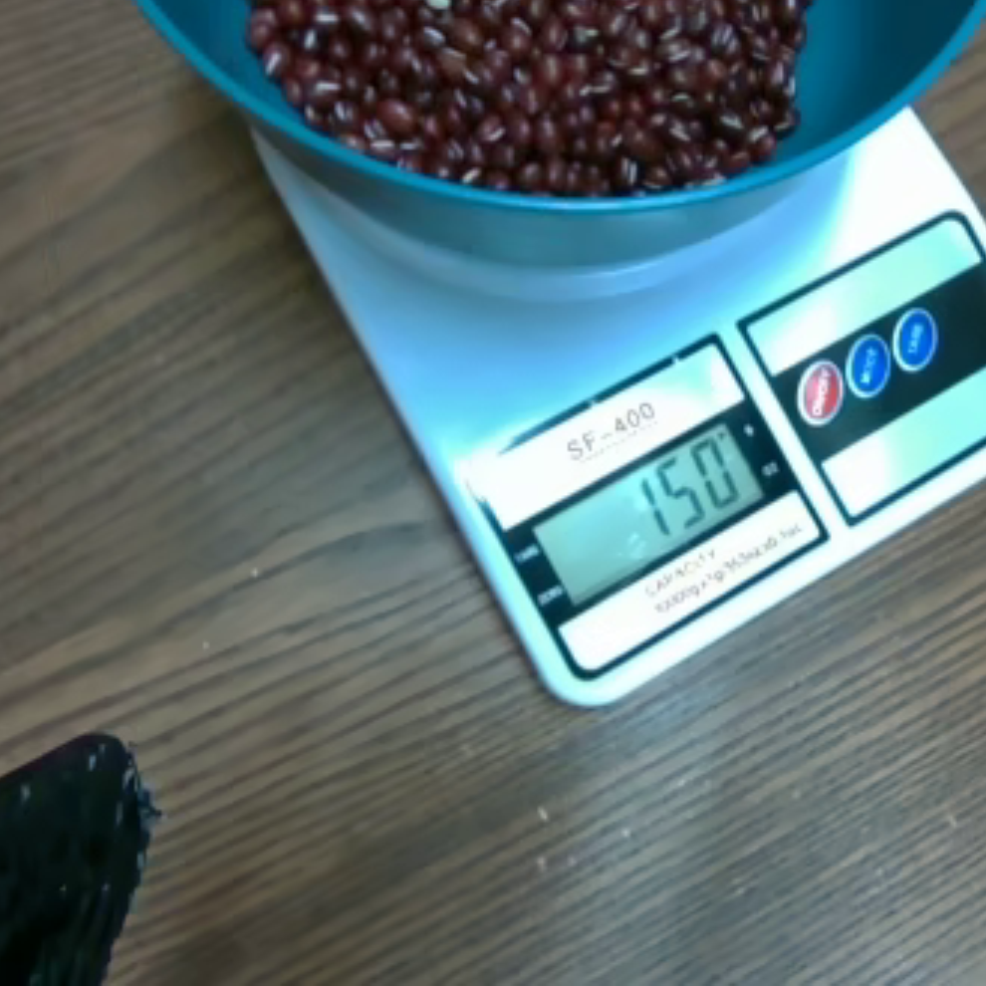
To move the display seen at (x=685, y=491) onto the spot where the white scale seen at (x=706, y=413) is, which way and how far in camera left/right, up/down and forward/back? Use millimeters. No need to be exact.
5 mm to the right, 18 mm up and 2 mm forward

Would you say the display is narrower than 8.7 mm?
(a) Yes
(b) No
b

